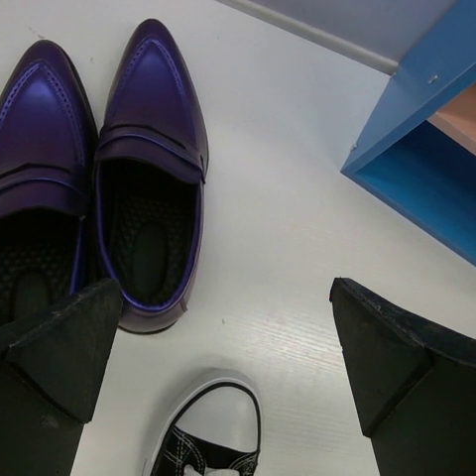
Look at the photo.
(1) Compared to 0.04 meters, is the purple shoe at 151,159 wider?
a. Yes
b. No
Solution: a
(2) How far does the sneaker at 210,435 lie from the point of view of this shot?
a. 0.61 meters
b. 0.30 meters
Solution: b
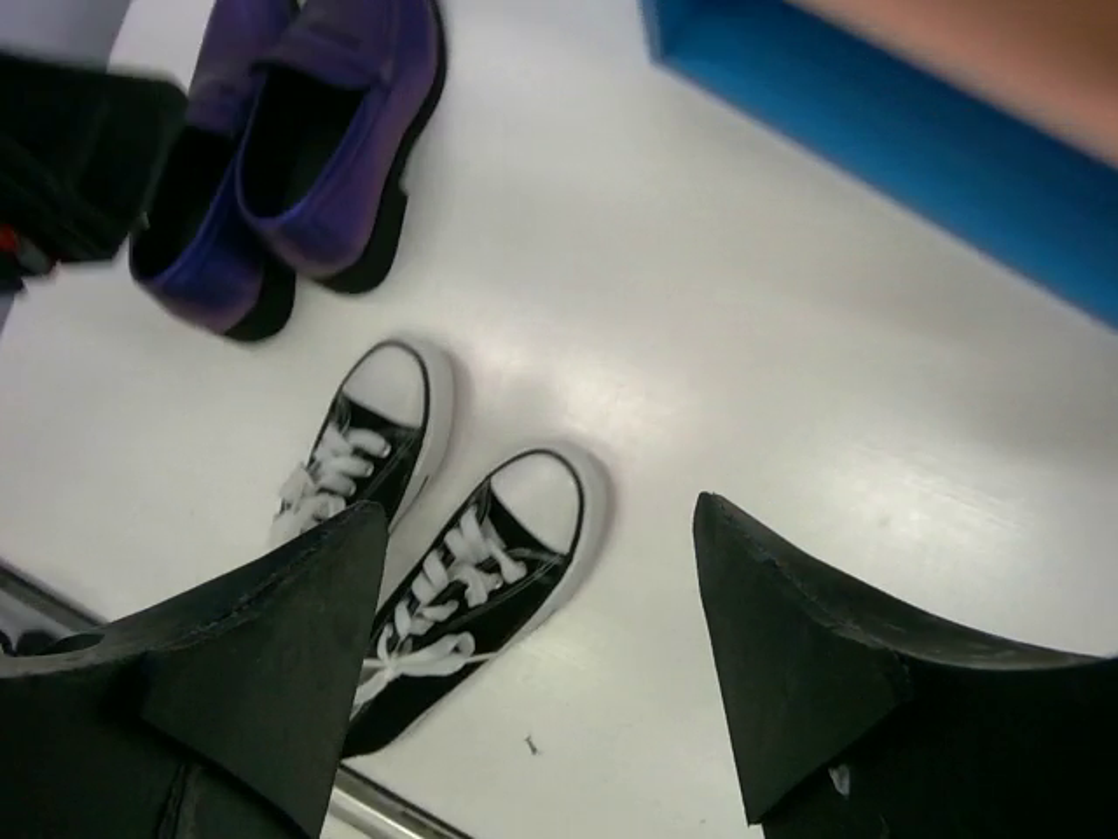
(3) Compared to 0.04 meters, is the sneaker at 510,558 wider?
a. No
b. Yes
Solution: b
(4) How far does the sneaker at 510,558 lie from the point of view of this shot?
a. 0.24 meters
b. 0.42 meters
Solution: b
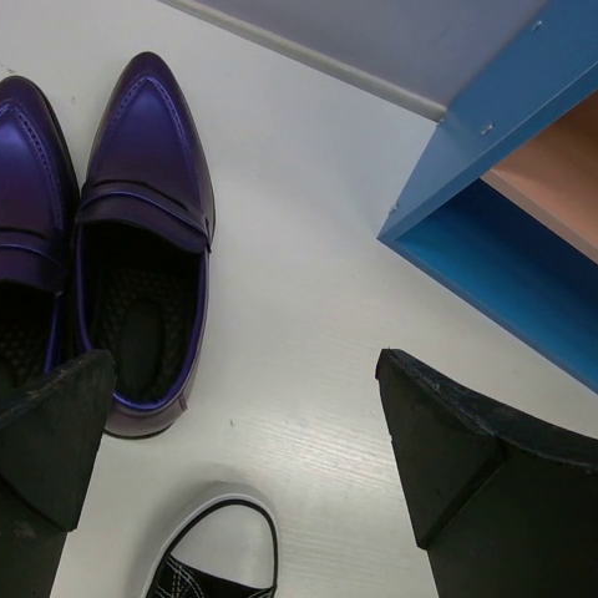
(5) How far does the purple shoe at 145,214 lie from the point of view of this shot?
a. 0.80 meters
b. 0.49 meters
c. 0.31 meters
d. 1.29 meters
Solution: c
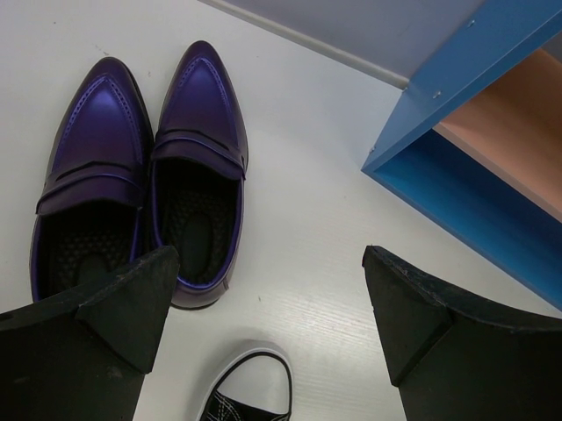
(6) How far does the purple shoe at 199,155 lie from the point of view of this shot?
a. 0.31 meters
b. 0.45 meters
Solution: a
